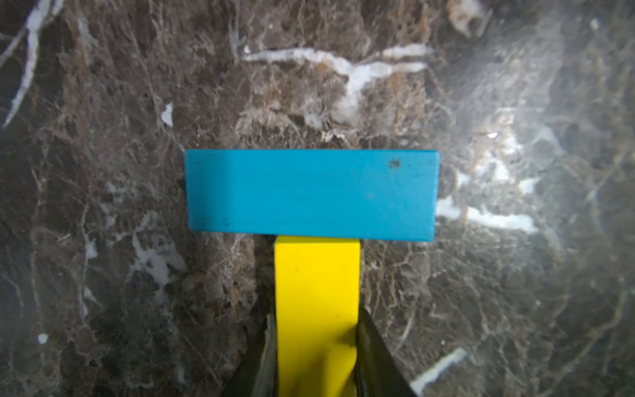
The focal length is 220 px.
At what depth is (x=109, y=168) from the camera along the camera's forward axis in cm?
10.3

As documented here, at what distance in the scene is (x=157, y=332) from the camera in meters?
0.11

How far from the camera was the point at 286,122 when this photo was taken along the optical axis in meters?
0.09

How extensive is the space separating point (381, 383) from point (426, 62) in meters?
0.10

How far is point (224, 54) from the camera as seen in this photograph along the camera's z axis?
91mm

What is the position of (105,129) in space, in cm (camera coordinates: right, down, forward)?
(-9.4, -2.7, 10.1)

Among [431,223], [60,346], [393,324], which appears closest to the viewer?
[431,223]

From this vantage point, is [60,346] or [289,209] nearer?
[289,209]

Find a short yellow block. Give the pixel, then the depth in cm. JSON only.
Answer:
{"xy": [317, 292], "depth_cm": 7.9}

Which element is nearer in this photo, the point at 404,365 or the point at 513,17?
the point at 513,17

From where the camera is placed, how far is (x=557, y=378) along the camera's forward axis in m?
0.09

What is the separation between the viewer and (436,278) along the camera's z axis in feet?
0.30

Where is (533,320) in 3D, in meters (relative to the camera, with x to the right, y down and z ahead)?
(0.088, 0.048, 0.088)

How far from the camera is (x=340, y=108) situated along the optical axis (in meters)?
0.09

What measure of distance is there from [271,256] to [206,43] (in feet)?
0.29

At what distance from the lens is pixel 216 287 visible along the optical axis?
0.10 m

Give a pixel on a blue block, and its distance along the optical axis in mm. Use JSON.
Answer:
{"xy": [312, 194], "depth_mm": 77}

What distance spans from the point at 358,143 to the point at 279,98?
0.118ft

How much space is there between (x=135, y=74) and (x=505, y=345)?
0.19 meters
